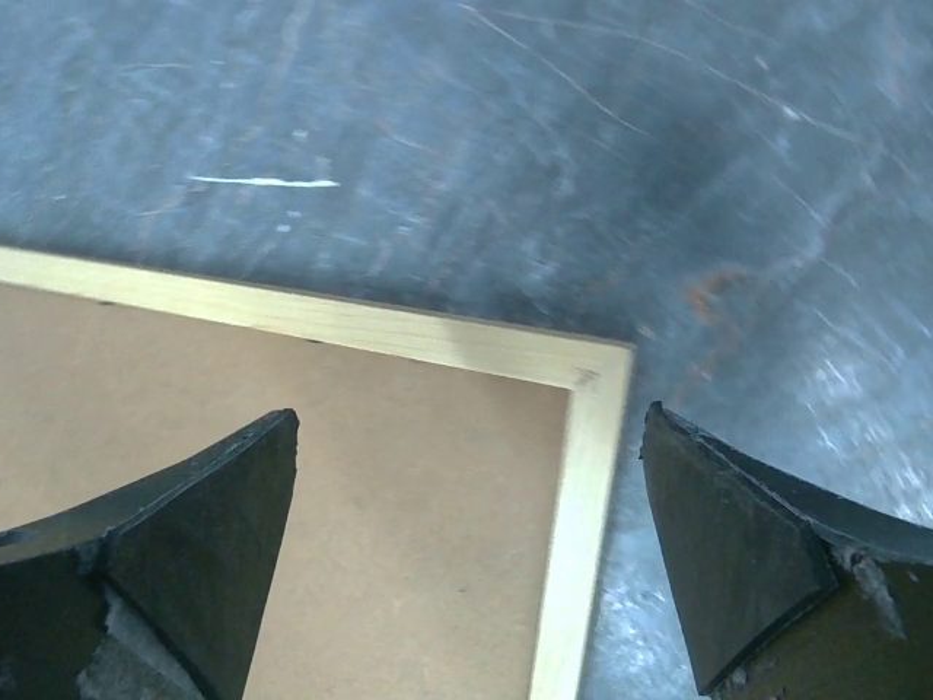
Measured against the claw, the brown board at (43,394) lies left.
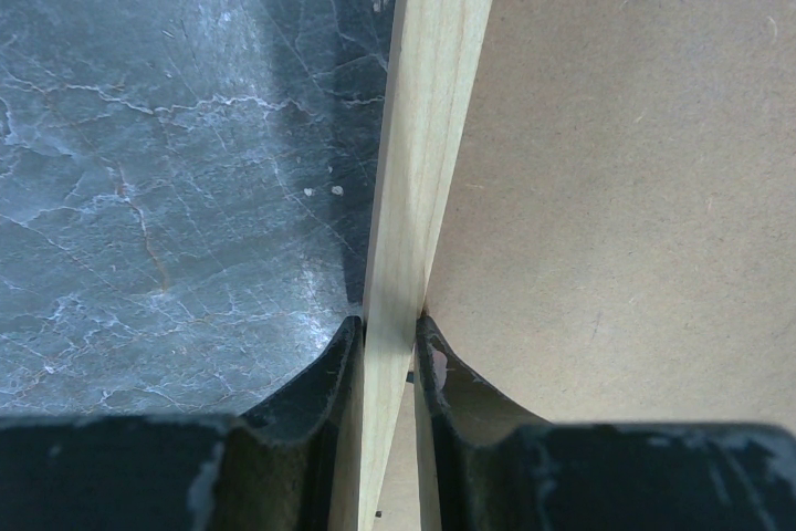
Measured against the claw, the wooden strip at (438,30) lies right.
